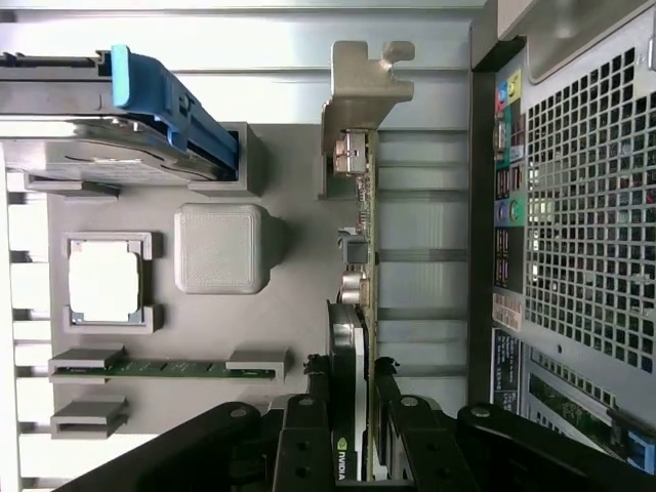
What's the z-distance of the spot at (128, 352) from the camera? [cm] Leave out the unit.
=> 27.0
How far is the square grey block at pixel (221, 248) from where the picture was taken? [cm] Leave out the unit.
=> 12.6
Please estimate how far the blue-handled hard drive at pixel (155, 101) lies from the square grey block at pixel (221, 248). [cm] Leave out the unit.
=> 4.7
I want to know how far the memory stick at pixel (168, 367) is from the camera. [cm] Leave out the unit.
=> 25.7
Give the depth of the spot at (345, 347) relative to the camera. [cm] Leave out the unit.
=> 13.7
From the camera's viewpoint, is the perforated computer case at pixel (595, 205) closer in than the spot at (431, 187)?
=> Yes
